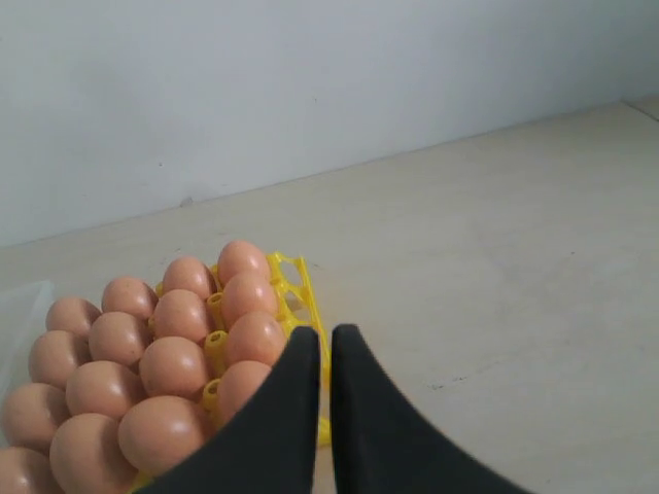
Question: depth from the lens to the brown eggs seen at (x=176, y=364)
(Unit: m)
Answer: 0.331 m

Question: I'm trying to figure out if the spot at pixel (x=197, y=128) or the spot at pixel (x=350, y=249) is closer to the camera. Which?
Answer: The spot at pixel (x=350, y=249)

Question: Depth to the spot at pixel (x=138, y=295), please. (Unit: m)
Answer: 0.418 m

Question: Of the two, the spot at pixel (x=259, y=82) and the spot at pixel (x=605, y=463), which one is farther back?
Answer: The spot at pixel (x=259, y=82)

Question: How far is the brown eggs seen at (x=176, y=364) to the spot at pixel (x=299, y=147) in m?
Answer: 0.389 m

